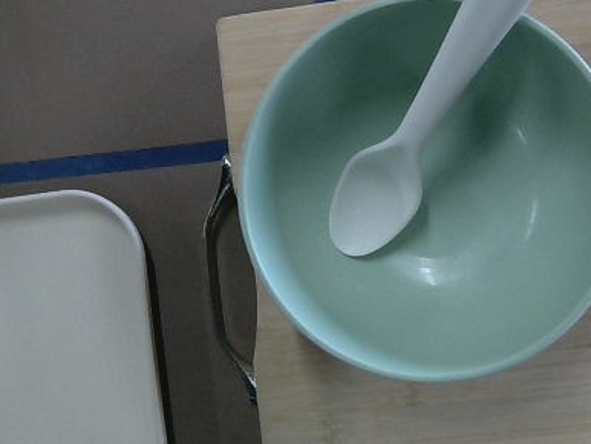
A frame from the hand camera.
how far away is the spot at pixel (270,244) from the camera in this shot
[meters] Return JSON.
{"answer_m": 0.268}
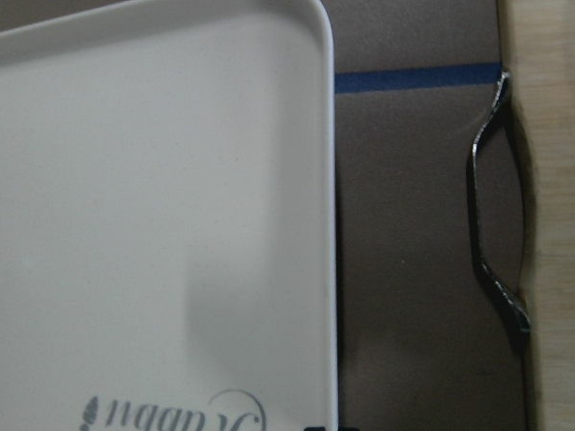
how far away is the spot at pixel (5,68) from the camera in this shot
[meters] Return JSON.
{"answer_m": 0.252}
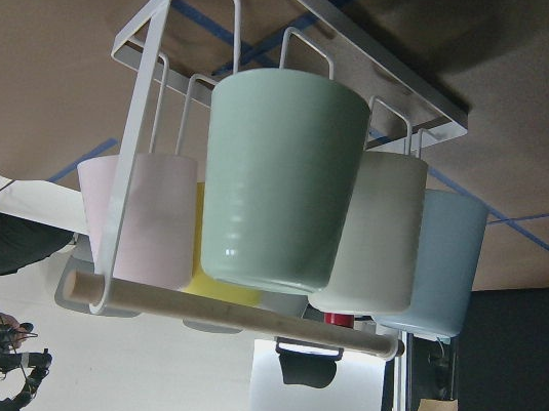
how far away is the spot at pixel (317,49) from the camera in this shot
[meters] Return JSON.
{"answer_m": 0.291}
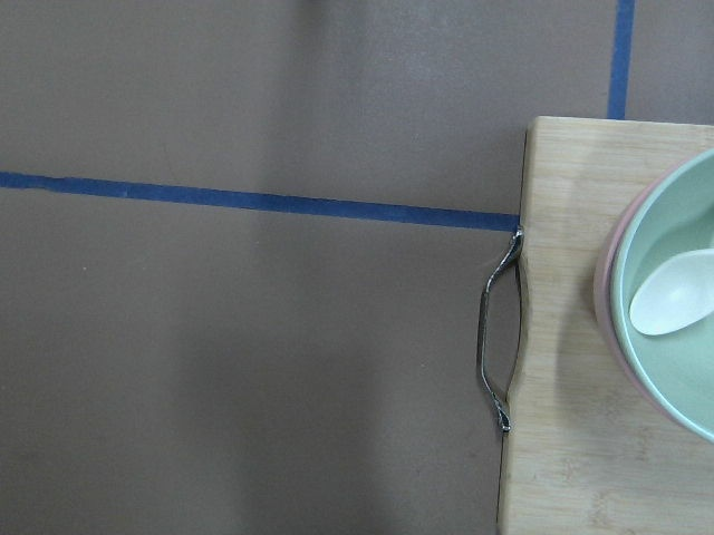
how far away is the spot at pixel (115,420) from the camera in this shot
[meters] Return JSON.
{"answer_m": 0.317}
